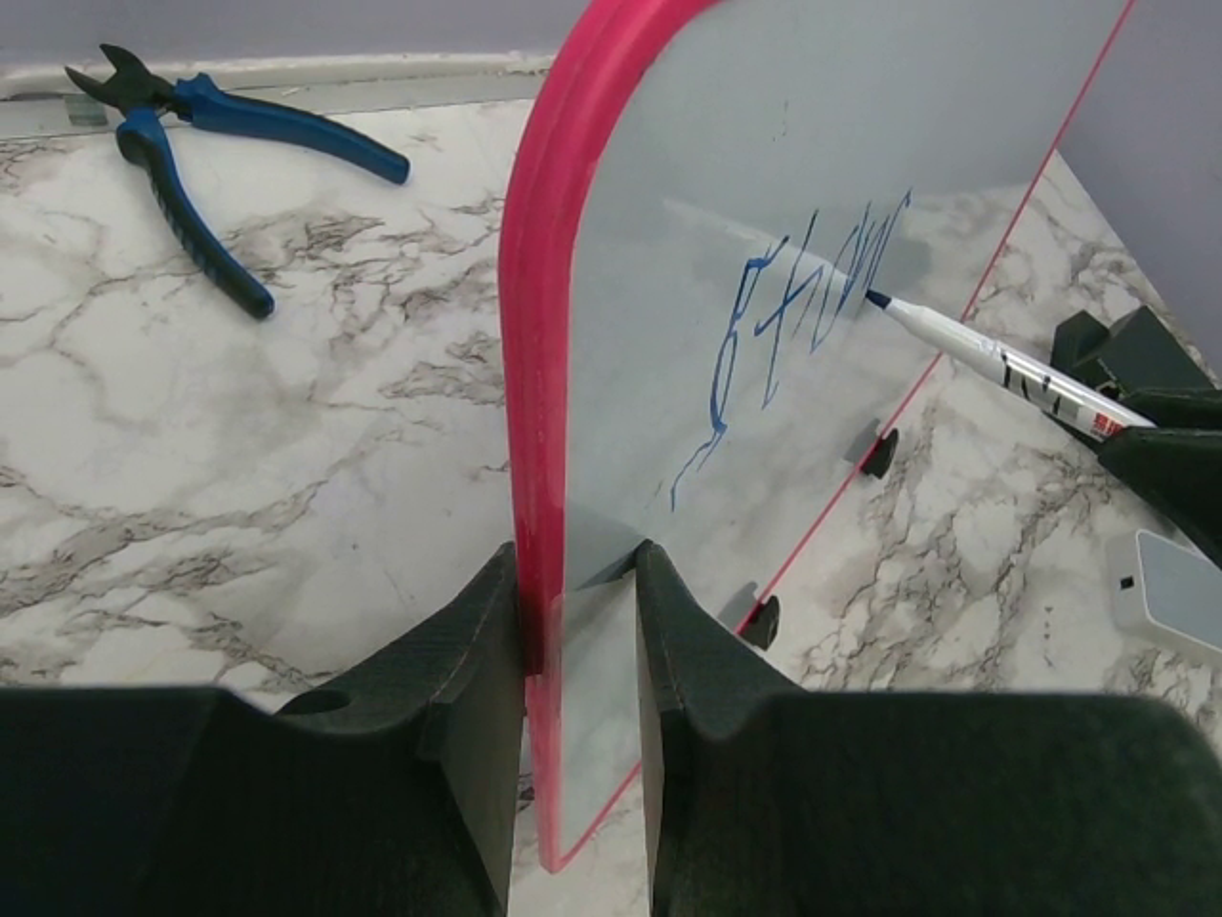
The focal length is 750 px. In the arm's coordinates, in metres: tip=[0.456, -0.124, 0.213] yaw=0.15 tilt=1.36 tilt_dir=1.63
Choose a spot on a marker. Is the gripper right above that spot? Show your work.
Marker: at (1037, 383)
Going straight down, the gripper lands at: (583, 562)
Gap right in the picture: about 0.115 m
Gap up in the picture: about 0.056 m
Picture right, in the arm's axes = (cos(yaw), sin(yaw)) = (cos(0.15), sin(0.15)) = (0.989, 0.149)
Picture up, in the arm's axes = (-sin(yaw), cos(yaw)) = (-0.149, 0.989)
Move = gap right * picture right + gap up * picture up = 0.115 * (0.989, 0.149) + 0.056 * (-0.149, 0.989) = (0.105, 0.073) m
Goal = tip + move = (0.456, -0.124) + (0.105, 0.073) = (0.561, -0.051) m
Distance to move = sqrt(0.105^2 + 0.073^2) = 0.128 m
Lined up (within 0.02 m)? 0.128 >= 0.02, so no
